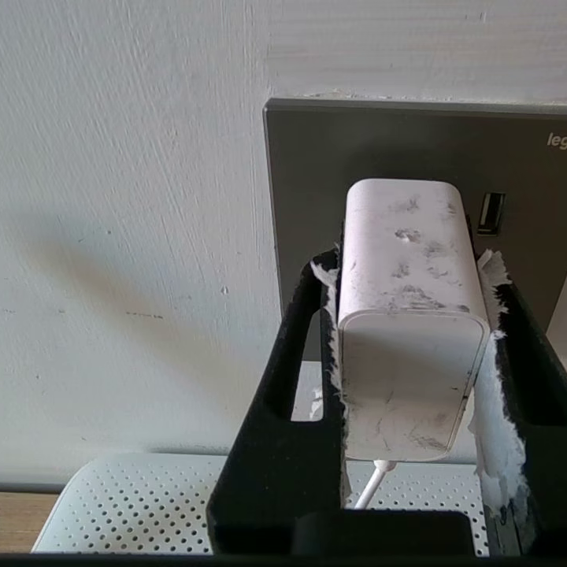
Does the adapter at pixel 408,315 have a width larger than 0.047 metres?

No

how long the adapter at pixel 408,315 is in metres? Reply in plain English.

0.069 metres end to end.

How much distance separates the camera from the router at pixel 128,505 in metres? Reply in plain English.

Its depth is about 0.214 metres.

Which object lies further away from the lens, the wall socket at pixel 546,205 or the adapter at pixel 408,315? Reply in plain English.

The wall socket, I'd say.

